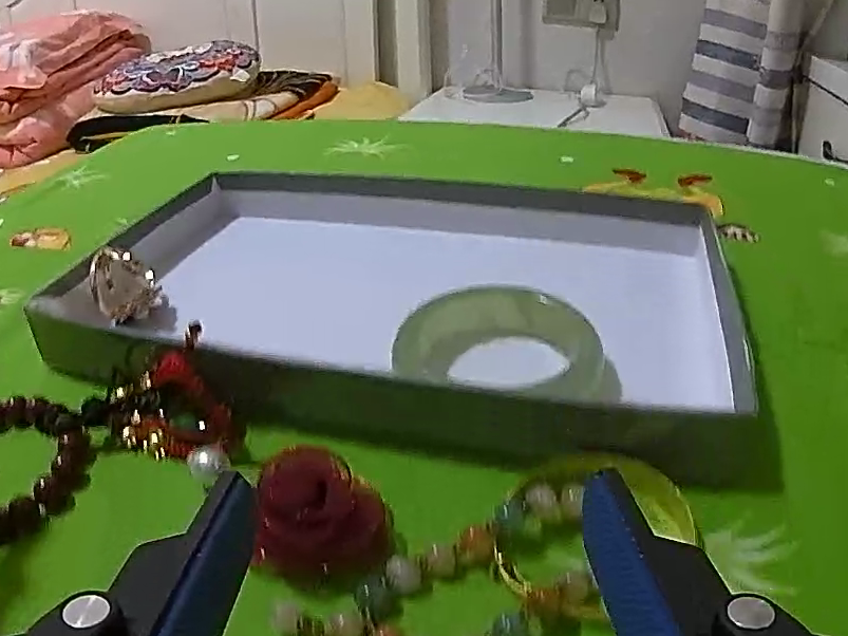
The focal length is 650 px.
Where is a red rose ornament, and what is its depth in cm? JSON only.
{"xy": [320, 521], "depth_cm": 17.3}
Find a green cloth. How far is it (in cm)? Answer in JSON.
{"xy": [839, 389], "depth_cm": 23.1}
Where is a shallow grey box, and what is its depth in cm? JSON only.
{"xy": [726, 304], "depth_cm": 24.4}
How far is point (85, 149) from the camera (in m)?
1.259
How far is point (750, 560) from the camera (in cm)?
16.9
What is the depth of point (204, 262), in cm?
34.7
